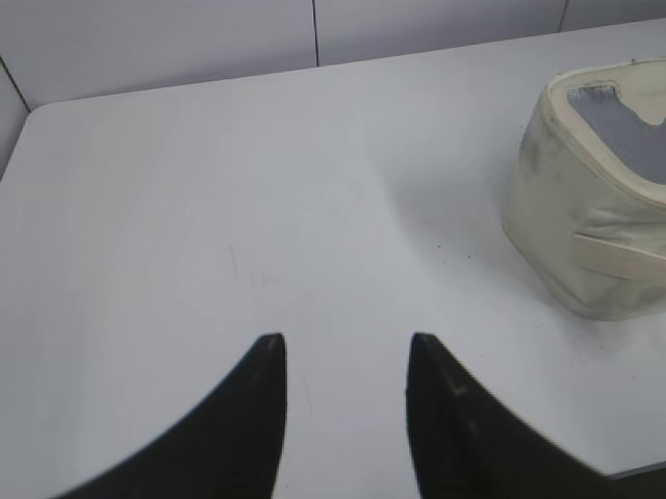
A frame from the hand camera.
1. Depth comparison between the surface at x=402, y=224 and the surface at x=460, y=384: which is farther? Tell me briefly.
Farther: the surface at x=402, y=224
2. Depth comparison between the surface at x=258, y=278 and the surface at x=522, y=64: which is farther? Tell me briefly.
Farther: the surface at x=522, y=64
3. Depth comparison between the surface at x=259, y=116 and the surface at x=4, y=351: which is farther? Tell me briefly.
Farther: the surface at x=259, y=116
